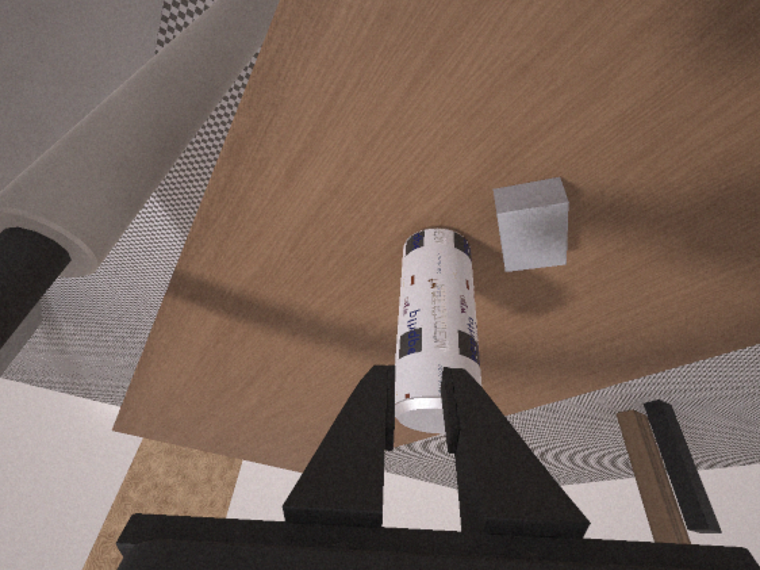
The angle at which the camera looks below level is 35°.
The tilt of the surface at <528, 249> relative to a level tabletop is 0°.
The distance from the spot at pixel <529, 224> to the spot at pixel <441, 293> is 7.2 cm.
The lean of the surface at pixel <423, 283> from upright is 0°.
